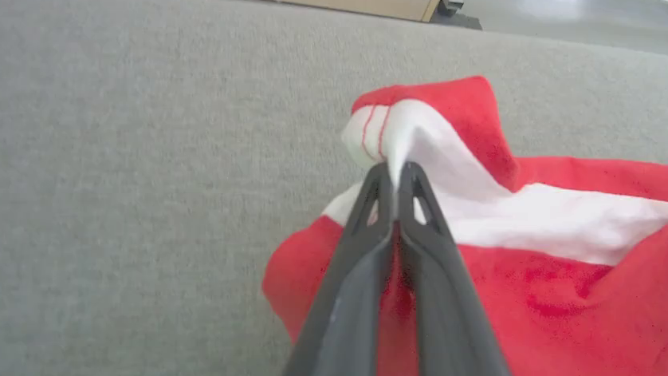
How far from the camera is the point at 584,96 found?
299 millimetres

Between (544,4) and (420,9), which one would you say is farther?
(544,4)

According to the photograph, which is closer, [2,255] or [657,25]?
[2,255]

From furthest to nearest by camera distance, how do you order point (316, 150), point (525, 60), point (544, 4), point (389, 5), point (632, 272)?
point (544, 4) → point (389, 5) → point (525, 60) → point (316, 150) → point (632, 272)

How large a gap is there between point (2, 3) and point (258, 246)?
0.218 meters

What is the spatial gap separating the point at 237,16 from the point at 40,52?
0.115 metres

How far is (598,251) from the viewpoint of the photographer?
6.44 inches

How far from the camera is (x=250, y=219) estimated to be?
196 millimetres

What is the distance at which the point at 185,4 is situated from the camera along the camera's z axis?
10.60 inches

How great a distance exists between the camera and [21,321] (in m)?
0.163

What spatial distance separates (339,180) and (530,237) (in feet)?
0.326

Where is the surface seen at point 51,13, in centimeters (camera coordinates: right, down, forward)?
(-17.0, -10.5, 24.2)

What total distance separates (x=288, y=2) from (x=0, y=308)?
2.539ft

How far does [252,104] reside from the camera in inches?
9.05

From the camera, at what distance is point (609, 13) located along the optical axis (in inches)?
41.64

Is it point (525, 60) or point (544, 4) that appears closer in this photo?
point (525, 60)

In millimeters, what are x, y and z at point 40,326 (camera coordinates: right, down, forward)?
(-110, 52, 163)

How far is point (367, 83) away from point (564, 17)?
1.062m

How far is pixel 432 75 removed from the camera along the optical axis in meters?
0.274

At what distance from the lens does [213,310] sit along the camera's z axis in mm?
175

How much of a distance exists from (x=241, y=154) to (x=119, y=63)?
9.3 centimetres

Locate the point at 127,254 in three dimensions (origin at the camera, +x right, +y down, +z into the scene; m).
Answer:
(-0.087, 0.027, 0.180)

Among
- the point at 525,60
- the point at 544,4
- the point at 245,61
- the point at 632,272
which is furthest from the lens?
the point at 544,4
